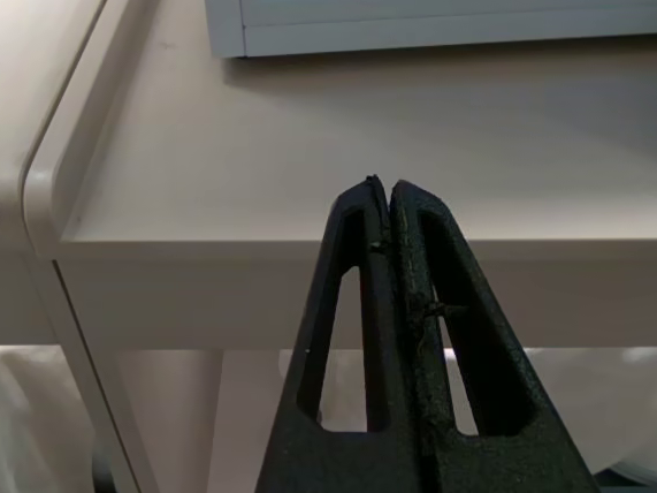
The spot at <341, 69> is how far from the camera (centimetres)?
48.9 cm
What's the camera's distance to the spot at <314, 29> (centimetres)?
46.8 cm
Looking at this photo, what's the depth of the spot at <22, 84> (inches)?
18.8 in
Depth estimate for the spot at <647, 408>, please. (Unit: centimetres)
66.3 cm
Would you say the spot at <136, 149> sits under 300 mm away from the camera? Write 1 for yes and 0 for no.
0
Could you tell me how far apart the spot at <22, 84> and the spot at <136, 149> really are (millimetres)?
107 mm
